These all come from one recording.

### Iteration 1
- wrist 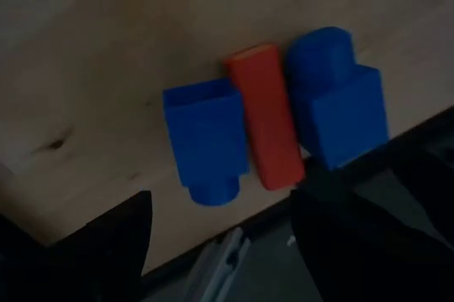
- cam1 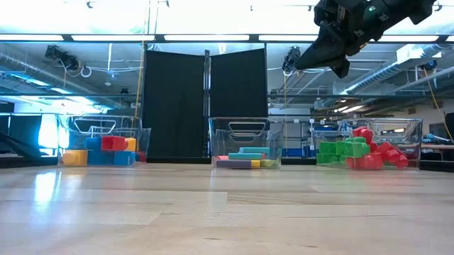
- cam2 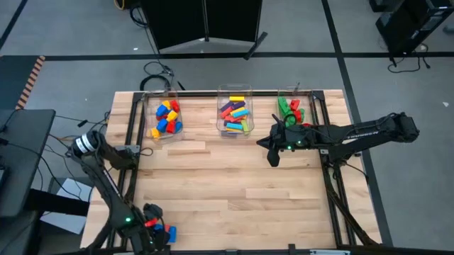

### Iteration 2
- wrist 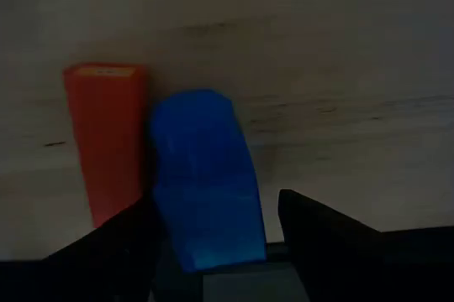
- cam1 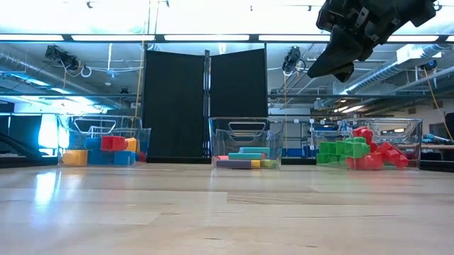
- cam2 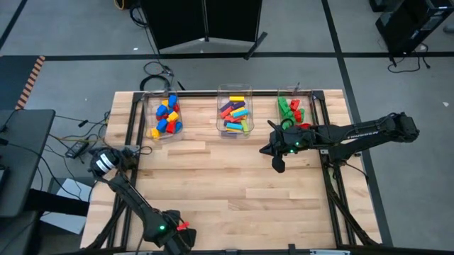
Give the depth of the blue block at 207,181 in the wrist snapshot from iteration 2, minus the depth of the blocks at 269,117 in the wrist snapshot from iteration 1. -5.0 cm
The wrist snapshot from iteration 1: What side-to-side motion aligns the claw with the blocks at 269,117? right: 2.5 cm
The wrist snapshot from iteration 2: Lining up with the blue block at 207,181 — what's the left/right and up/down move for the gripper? left: 0.7 cm, up: 1.8 cm
